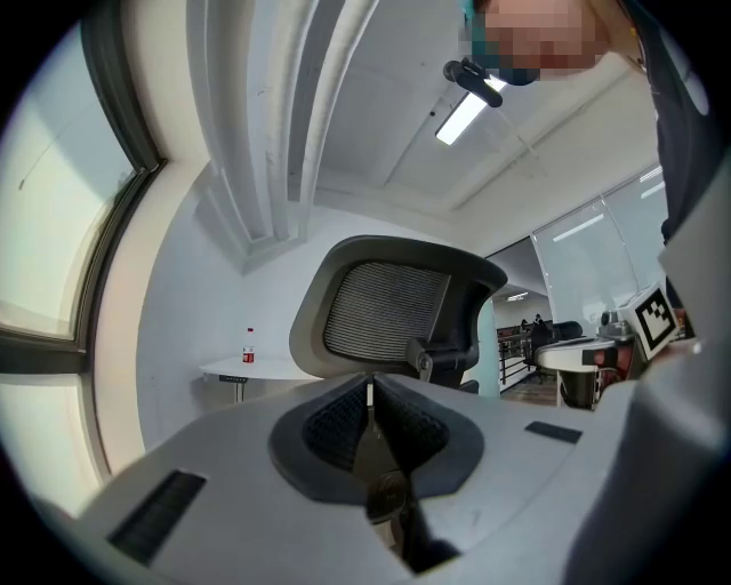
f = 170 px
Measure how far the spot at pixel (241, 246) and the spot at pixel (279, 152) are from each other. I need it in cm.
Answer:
Looks like 86.7 cm.
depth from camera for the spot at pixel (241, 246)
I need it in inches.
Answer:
Close to 48.9 in.
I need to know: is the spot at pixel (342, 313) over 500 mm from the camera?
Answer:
No.
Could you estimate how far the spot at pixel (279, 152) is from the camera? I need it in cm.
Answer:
About 72.7 cm from the camera.
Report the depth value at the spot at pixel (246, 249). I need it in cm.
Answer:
About 135.4 cm.
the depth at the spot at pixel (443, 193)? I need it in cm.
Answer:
Roughly 267.9 cm.
